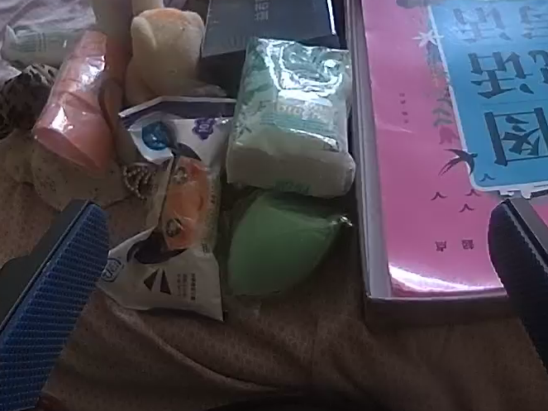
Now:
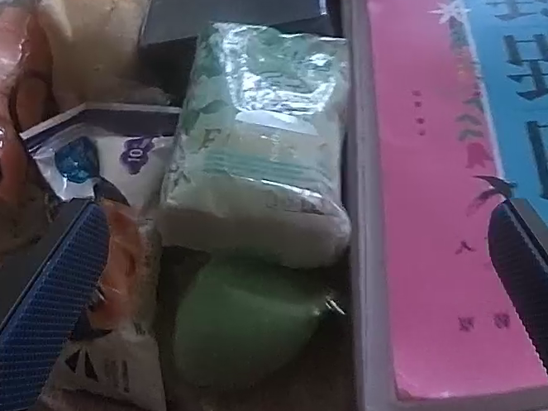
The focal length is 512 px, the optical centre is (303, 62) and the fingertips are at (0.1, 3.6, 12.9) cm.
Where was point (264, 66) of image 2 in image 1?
[295, 65]
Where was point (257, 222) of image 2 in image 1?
[295, 159]
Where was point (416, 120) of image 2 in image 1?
[401, 112]
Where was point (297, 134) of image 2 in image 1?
[319, 105]
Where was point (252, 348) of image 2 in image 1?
[288, 257]
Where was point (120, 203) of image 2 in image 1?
[194, 159]
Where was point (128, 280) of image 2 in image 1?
[198, 212]
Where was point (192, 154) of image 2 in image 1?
[251, 115]
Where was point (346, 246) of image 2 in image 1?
[353, 180]
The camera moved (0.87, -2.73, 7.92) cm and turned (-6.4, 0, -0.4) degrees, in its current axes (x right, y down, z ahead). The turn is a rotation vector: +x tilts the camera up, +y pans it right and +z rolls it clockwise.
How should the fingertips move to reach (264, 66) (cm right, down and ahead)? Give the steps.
In image 1: (295, 65)
Lens distortion: small
Corrected for the turn = (295, 65) rotated by (6.4, 0, 0.4) degrees = (295, 8)
Parallax in y = 8 - 66 = -58 px
Pixels from centre = 8 - 62 = -54 px
Depth = (focal length * move down - pixels from centre * move ahead) / parallax = (512 * (-2.73) - (-54) * 7.92) / (-58) = (-1397.76 - (-427.68)) / (-58) = -970.08 / (-58) = 16.7 cm
Right of the camera = (x - centre x) * depth / focal length = (264 - 303) * 16.7 / 512 = -1.3 cm
Down from the camera = (y - centre y) * depth / focal length = (66 - 62) * 16.7 / 512 = 0.1 cm
Offset = (right, down, depth) - fingertips = (-1.3, 0.1, 16.7) - (0.1, 3.6, 12.9) = (-1.4, -3.5, 3.8) cm
Between the fingers? no
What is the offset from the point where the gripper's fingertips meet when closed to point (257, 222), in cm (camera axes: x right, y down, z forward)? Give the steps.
In image 1: (295, 159)
Lens distortion: small
Corrected for the turn = (295, 159) rotated by (6.4, 0, 0.4) degrees = (295, 101)
Parallax in y = 101 - 222 = -121 px
Pixels from centre = 101 - 62 = 39 px
Depth = (focal length * move down - pixels from centre * move ahead) / parallax = (512 * (-2.73) - 39 * 7.92) / (-121) = (-1397.76 - 308.88) / (-121) = -1706.64 / (-121) = 14.1 cm
Right of the camera ≈ -1.3 cm
Down from the camera ≈ 4.6 cm
Offset = (right, down, depth) - fingertips = (-1.3, 4.6, 14.1) - (0.1, 3.6, 12.9) = (-1.4, 1.0, 1.2) cm
Between the fingers? maybe
